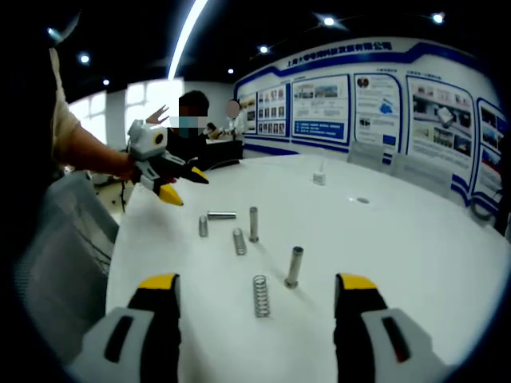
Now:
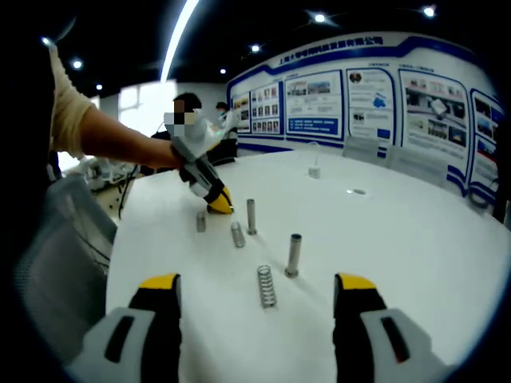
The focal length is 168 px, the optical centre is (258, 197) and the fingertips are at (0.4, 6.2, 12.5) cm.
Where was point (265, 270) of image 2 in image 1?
[261, 279]
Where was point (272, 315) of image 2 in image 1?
[267, 325]
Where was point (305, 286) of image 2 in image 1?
[304, 298]
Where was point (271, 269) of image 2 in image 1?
[266, 279]
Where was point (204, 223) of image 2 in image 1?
[206, 228]
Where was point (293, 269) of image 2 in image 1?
[293, 280]
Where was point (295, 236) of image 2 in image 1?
[296, 249]
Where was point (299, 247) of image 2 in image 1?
[299, 260]
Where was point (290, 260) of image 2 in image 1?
[290, 271]
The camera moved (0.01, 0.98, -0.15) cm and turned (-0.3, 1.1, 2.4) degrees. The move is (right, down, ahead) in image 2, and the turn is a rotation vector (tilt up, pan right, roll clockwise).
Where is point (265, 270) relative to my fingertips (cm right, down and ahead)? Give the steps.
In image 1: (261, 279)
Lens distortion: small
Without the rotation = (261, 279) rotated by (0.3, -1.1, -2.4) degrees = (261, 278)
Disparity in y = 278 - 270 = 8 px, too small to triangulate
Estimated depth ~ 19.1 cm
Right of the camera ~ 0.9 cm
Down from the camera ~ 8.9 cm
From the fingertips = (right, down, depth) - fingertips = (0.9, 8.9, 19.1) - (0.4, 6.2, 12.5) = (0.5, 2.7, 6.6) cm
Between the fingers? no
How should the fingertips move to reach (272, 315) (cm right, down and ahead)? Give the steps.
In image 1: (267, 325)
Lens distortion: too large to triangulate
Estimated depth ~ 13.5 cm
Right of the camera ~ 1.4 cm
Down from the camera ~ 11.6 cm
From the fingertips = (right, down, depth) - fingertips = (1.4, 11.6, 13.5) - (0.4, 6.2, 12.5) = (1.0, 5.4, 1.0) cm
Between the fingers? no
